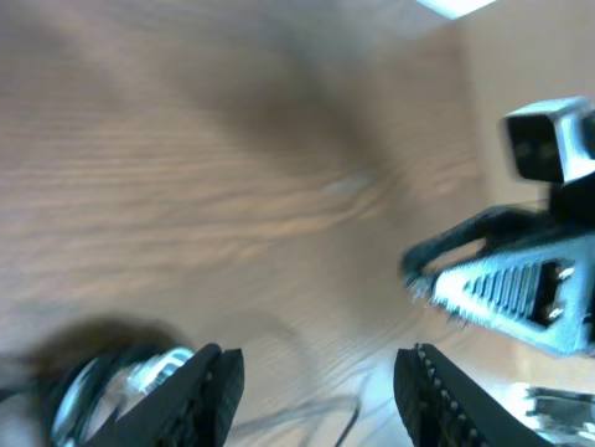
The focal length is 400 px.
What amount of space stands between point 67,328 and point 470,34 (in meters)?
0.877

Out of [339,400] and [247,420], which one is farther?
[339,400]

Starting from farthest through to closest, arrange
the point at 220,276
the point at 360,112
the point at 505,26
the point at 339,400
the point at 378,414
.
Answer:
the point at 505,26 > the point at 360,112 > the point at 378,414 > the point at 339,400 > the point at 220,276

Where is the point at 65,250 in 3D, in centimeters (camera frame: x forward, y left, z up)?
(26.6, 14.9, -1.7)

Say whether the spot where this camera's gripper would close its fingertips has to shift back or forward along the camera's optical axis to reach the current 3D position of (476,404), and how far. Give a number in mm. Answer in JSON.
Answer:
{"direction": "back", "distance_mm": 31}

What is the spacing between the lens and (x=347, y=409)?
17.63 inches

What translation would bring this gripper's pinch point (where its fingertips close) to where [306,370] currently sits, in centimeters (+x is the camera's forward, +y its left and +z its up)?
(31.3, -0.6, -11.5)

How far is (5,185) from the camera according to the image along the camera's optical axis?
0.811 feet

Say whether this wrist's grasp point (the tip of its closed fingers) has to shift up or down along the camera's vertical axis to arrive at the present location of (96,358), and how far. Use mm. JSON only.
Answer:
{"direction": "down", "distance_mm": 53}

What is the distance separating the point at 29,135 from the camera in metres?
0.259

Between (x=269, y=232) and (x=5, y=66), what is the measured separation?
0.759 feet

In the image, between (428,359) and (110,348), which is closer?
(428,359)

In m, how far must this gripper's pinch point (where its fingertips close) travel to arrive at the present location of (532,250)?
0.142

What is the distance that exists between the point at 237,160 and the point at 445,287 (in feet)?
0.795

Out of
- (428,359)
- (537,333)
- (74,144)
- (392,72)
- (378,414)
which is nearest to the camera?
(428,359)

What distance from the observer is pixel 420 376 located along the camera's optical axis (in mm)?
75

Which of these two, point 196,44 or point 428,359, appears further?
point 196,44

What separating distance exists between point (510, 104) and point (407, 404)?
0.868 metres

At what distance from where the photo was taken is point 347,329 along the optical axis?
1.519ft

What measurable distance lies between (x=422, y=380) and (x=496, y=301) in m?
0.140

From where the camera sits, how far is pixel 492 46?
78.7cm

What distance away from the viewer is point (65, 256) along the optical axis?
26.6cm

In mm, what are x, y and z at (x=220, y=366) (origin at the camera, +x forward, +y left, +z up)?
(79, 15, -28)

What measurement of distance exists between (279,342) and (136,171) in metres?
0.200

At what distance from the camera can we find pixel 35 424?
244 millimetres

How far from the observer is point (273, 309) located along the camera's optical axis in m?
0.386

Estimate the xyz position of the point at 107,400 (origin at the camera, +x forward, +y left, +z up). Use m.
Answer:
(0.254, 0.117, -0.109)
